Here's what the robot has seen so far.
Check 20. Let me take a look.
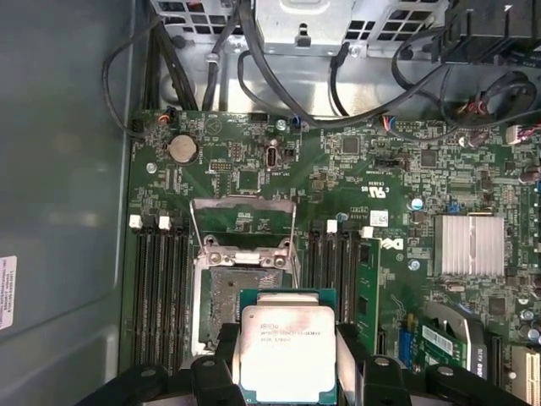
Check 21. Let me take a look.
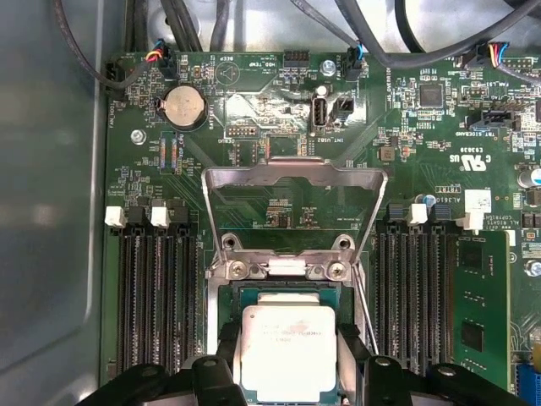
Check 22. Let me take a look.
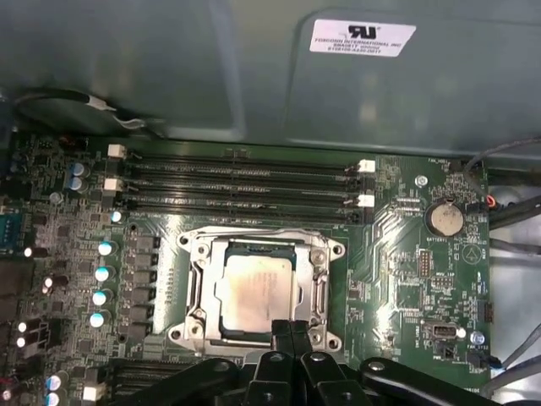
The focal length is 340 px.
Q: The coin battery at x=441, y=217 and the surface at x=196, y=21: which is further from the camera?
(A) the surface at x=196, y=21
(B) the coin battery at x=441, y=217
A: B
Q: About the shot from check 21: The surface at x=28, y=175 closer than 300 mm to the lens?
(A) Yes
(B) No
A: A
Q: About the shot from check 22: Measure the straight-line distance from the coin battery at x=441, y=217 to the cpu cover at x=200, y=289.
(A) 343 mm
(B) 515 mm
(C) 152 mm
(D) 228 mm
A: C
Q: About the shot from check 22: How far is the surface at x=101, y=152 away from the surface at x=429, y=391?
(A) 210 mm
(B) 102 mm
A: A
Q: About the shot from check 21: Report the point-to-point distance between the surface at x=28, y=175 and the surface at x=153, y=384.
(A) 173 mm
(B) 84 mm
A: B
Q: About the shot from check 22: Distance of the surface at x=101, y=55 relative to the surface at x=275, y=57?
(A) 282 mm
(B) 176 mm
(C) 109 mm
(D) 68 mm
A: D
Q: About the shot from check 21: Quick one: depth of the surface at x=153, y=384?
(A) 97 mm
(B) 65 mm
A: A
